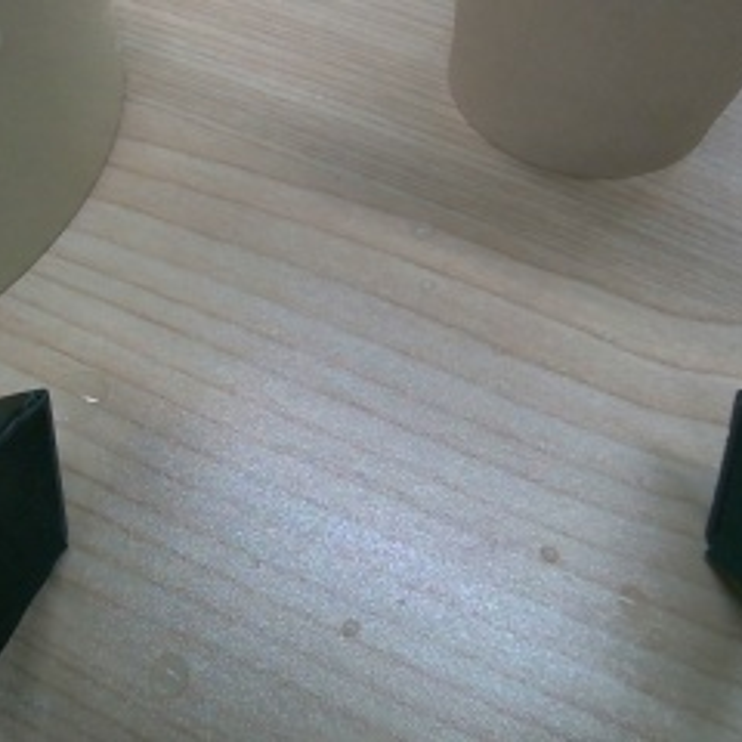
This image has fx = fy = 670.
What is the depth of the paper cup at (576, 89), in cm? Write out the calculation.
Actual span ≈ 5.0 cm
Opposite edges: (449, 89), (740, 89)
Span in pixels = 740 - 449 = 291 px
Distance = focal length · actual span / span in pixels = 670 · 5.0 / 291 = 11.5 cm
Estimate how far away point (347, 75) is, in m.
0.139
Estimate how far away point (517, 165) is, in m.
0.128
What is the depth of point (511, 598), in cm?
9.3
